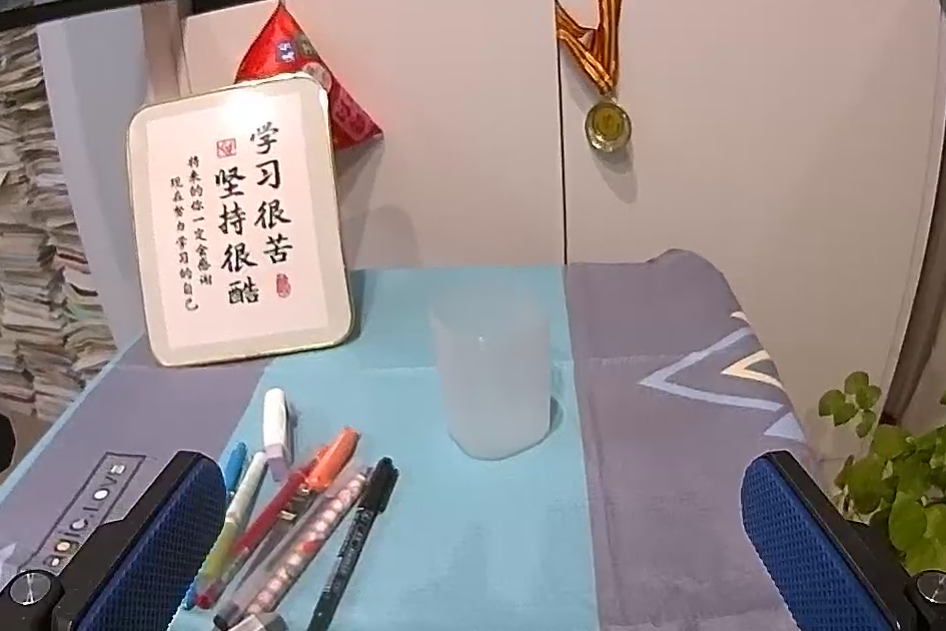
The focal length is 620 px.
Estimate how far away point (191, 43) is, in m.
0.75
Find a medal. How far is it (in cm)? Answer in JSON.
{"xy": [593, 50], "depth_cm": 68.8}
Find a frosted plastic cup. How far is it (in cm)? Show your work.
Position in the image: (493, 344)
Edges: (440, 378), (550, 362)
Apparent span = √((550 - 440)² + (378 - 362)²) = 111 px
Physical span ≈ 6.7 cm
Distance = focal length · physical span / apparent span = 620 · 6.7 / 111 = 37.4 cm
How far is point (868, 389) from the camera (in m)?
0.60
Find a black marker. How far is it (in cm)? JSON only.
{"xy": [376, 498], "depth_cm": 35.0}
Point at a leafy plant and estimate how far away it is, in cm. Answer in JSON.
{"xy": [938, 493], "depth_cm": 41.2}
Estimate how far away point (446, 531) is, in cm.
33.0
